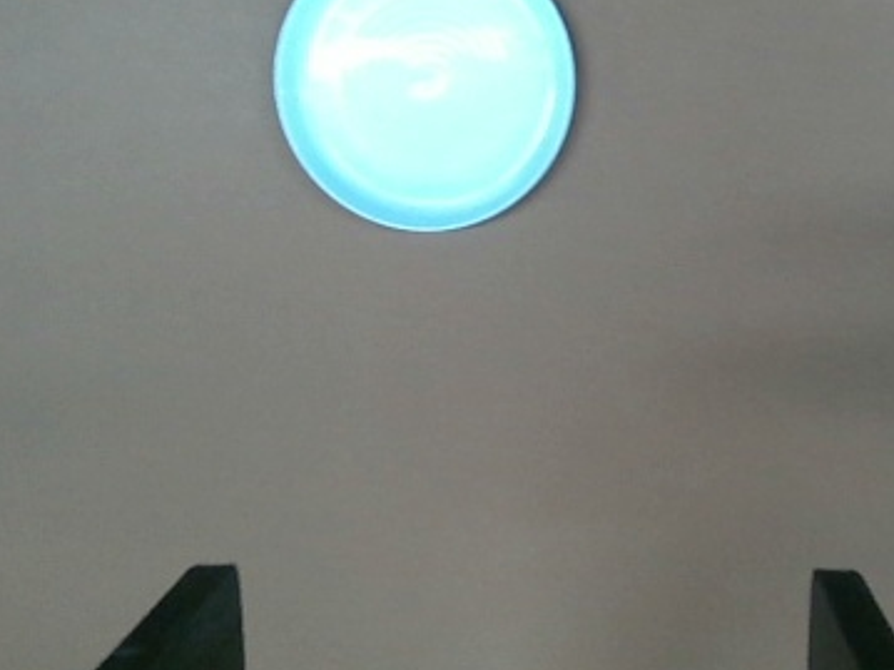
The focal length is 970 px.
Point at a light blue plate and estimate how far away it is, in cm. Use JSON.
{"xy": [424, 80], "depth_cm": 60.3}
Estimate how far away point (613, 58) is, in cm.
60.7
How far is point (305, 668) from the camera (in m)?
0.677
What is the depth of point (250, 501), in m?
0.659
